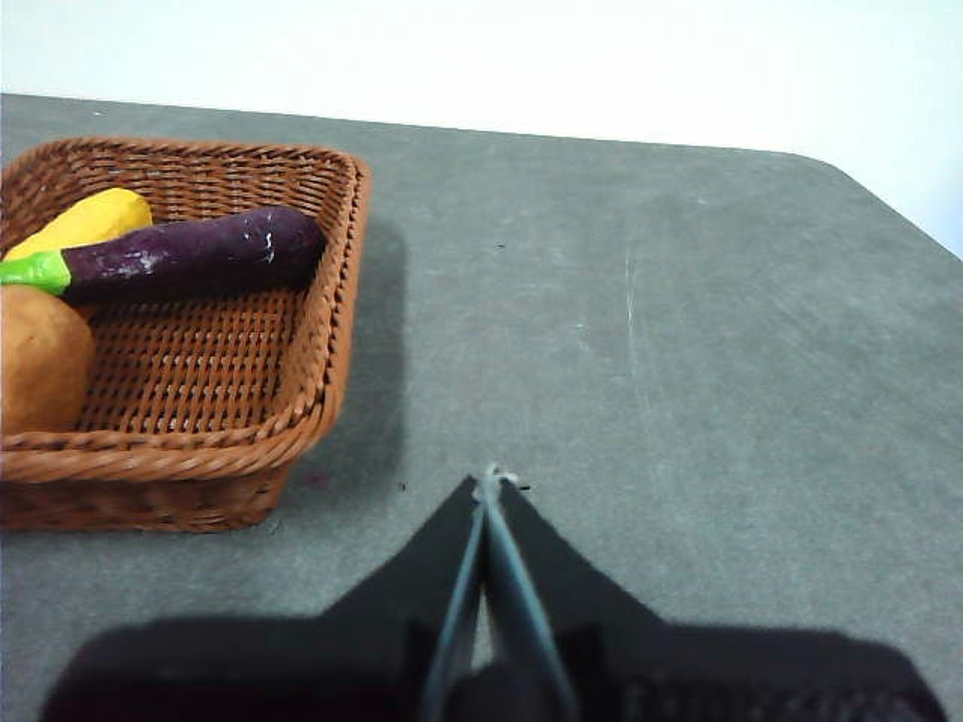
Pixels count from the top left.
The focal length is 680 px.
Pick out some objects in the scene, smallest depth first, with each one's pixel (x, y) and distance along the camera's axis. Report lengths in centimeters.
1. brown wicker basket: [197, 414]; 30.1 cm
2. purple eggplant: [267, 247]; 35.8 cm
3. yellow vegetable: [109, 214]; 36.2 cm

